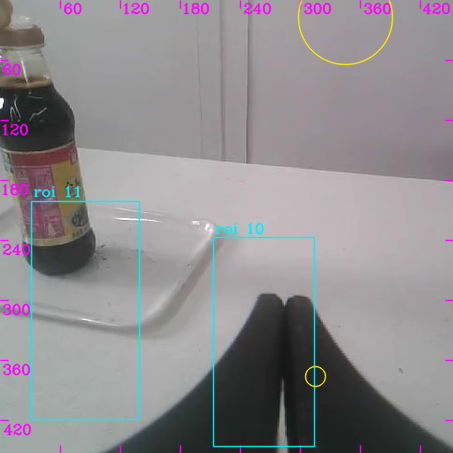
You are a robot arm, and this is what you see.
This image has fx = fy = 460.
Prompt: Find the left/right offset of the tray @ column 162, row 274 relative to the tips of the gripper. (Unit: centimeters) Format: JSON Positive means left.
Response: {"left_cm": 11.7}

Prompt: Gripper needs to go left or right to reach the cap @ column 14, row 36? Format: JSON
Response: {"value": "left"}

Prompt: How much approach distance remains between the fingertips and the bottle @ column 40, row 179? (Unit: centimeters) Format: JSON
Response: {"value_cm": 29.5}

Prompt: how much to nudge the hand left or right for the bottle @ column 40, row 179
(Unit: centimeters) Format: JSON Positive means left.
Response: {"left_cm": 21.0}

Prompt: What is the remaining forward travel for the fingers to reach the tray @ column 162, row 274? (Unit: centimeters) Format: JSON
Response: {"value_cm": 31.5}

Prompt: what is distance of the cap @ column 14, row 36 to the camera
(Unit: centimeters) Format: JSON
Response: {"value_cm": 36.8}

